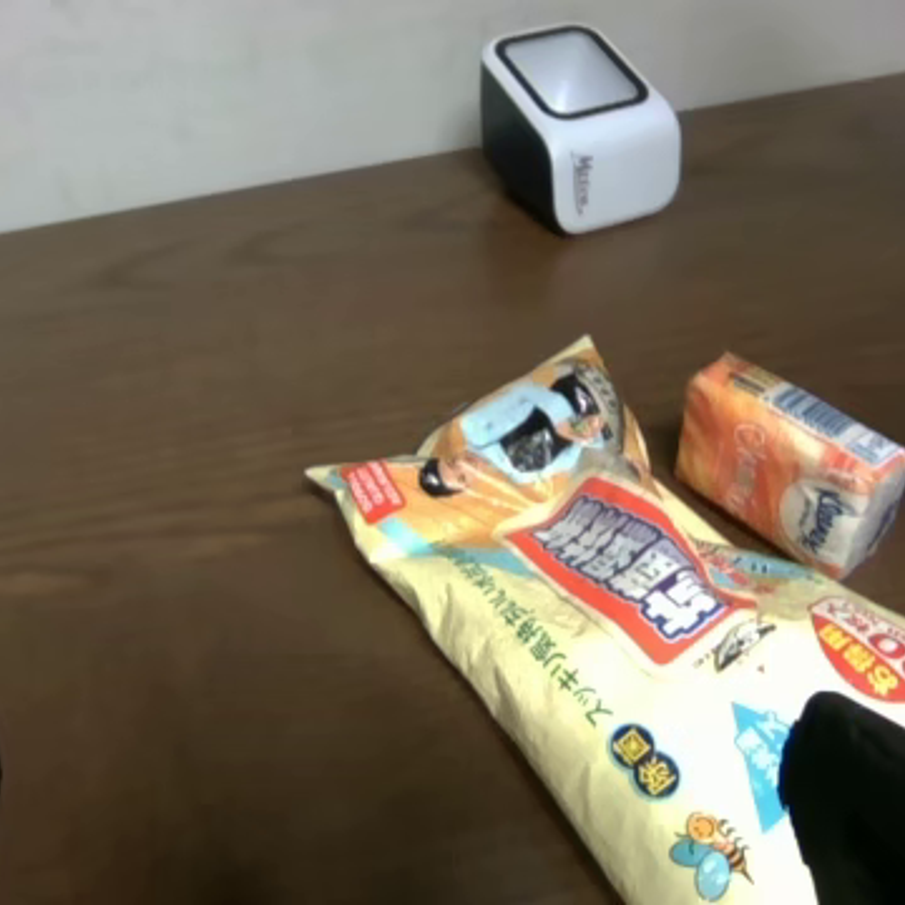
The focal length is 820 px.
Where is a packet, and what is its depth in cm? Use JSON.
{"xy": [783, 461], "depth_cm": 27.6}
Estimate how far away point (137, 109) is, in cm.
54.0
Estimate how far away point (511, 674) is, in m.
0.237
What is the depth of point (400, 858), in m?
0.228
